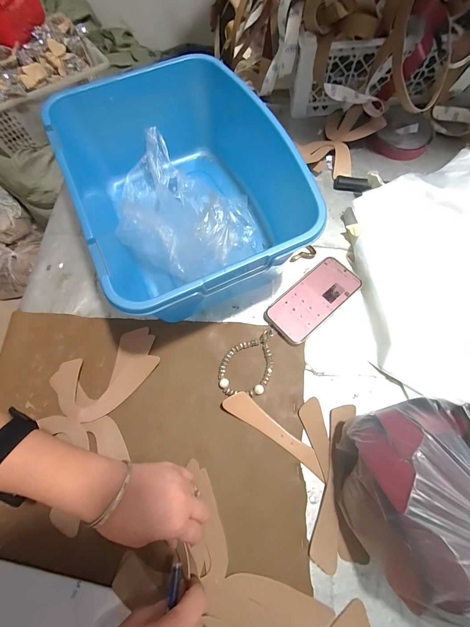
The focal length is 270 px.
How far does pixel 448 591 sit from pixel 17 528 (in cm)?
47.0

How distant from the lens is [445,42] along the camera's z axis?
0.443 m

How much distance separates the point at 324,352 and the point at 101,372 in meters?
0.333

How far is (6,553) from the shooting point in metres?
0.329

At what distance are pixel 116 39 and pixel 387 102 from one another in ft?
4.531

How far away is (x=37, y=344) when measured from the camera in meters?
0.411

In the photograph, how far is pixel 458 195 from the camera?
47.0 cm

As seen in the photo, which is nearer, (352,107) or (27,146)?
(352,107)

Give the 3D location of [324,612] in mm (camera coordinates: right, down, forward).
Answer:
(105, 350, 315)

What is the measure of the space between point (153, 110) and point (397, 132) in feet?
1.566

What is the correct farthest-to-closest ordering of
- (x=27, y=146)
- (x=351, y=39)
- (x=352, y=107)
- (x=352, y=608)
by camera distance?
(x=27, y=146), (x=352, y=107), (x=351, y=39), (x=352, y=608)

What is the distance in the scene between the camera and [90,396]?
38.2 centimetres

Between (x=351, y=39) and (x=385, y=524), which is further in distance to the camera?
(x=351, y=39)

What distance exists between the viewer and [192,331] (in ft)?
1.357

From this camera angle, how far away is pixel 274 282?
446mm

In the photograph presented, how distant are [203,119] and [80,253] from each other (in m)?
0.322

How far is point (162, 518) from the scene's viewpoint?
272 mm

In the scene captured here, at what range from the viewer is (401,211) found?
45.6 cm

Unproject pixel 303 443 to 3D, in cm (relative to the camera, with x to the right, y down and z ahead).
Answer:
(9.5, 17.9, 36.9)

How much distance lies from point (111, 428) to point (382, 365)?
395 millimetres

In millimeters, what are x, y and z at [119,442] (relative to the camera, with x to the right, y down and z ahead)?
(-157, 176, 366)

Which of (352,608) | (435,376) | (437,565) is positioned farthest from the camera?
(435,376)

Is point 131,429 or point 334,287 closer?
point 131,429
